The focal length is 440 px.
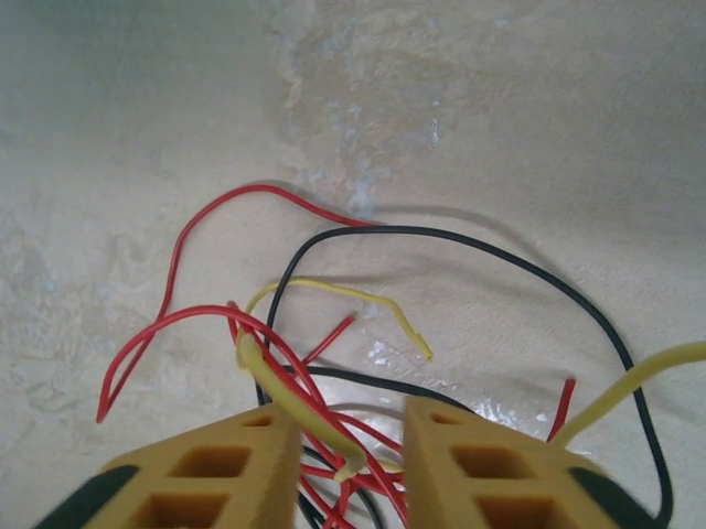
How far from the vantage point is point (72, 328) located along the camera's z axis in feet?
0.897

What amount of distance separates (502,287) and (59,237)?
266mm

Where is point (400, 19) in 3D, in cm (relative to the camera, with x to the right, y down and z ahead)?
(2.1, -10.1, 18.0)

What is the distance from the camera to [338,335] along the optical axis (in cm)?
20.1

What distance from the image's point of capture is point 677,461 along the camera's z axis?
0.153 m

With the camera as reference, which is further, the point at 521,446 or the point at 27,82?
the point at 27,82

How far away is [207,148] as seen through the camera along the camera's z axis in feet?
0.732

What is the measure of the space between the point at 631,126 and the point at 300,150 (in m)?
0.132

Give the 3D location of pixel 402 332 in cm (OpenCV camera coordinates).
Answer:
(2.2, 3.1, 18.9)

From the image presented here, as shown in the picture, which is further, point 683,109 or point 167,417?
point 167,417

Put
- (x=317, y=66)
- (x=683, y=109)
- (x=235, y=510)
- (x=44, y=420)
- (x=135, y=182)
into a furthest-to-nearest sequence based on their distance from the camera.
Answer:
(x=44, y=420), (x=135, y=182), (x=317, y=66), (x=683, y=109), (x=235, y=510)

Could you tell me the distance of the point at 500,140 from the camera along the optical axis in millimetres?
169

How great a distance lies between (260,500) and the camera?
58 millimetres

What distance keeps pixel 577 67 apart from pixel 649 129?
33 mm

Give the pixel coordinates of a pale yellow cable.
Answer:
(289,402)

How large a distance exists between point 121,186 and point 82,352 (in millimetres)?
109

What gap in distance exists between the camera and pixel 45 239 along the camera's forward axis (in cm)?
27.8

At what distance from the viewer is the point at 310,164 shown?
0.660ft
